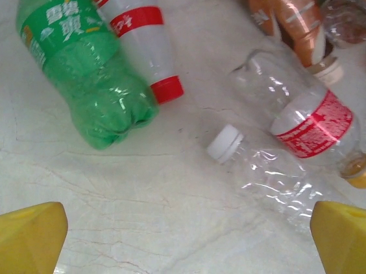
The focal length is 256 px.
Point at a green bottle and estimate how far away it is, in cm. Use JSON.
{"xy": [80, 73], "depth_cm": 16.7}
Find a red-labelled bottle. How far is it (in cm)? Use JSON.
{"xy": [310, 118], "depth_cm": 19.9}
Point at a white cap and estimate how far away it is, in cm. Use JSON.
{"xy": [226, 143], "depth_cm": 20.7}
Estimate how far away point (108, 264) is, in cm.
20.0
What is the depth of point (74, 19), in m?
0.166
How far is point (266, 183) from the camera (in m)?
0.198
